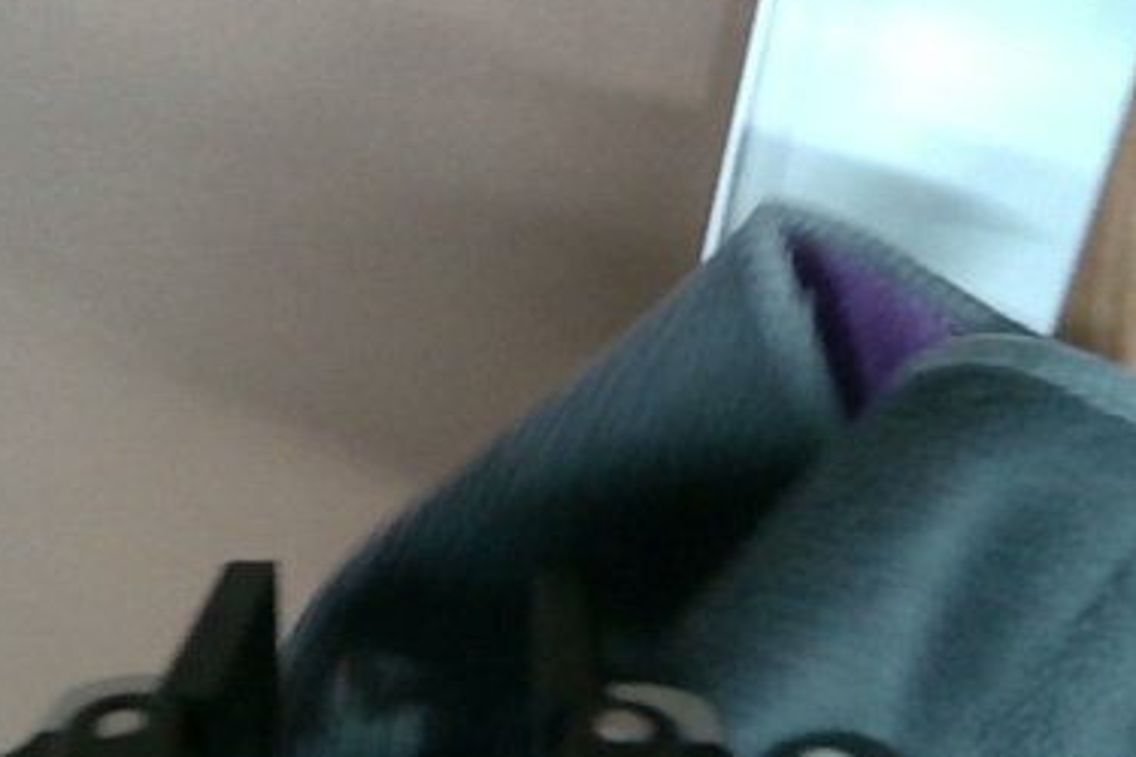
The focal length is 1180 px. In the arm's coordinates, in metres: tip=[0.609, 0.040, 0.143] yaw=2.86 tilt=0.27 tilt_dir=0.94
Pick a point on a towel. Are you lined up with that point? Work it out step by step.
Towel: at (919, 619)
Going straight down, the gripper lands at: (402, 677)
Offset right in the picture ≈ 0.067 m
Offset up in the picture ≈ 0.016 m
Picture right, in the arm's axes = (cos(yaw), sin(yaw)) = (cos(2.86), sin(2.86)) = (-0.961, 0.278)
Picture up, in the arm's axes = (-sin(yaw), cos(yaw)) = (-0.278, -0.961)
Move = offset right * picture right + offset up * picture up = 0.067 * (-0.961, 0.278) + 0.016 * (-0.278, -0.961) = (-0.069, 0.003) m
New position = tip + move = (0.609, 0.040) + (-0.069, 0.003) = (0.540, 0.043) m
Distance to move = sqrt((-0.069)^2 + 0.003^2) = 0.069 m
Lined up (within 0.02 m)? 0.069 >= 0.02, so no
